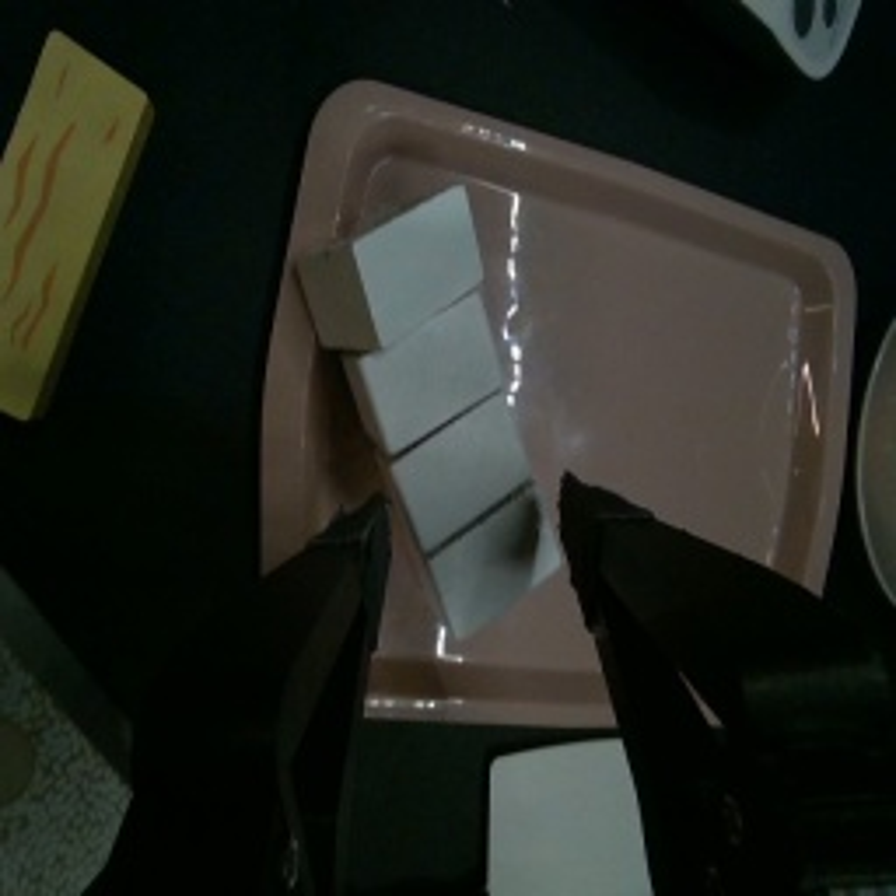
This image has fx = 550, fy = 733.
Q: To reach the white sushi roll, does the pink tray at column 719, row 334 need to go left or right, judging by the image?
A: left
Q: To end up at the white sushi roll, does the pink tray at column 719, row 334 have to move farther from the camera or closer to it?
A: closer
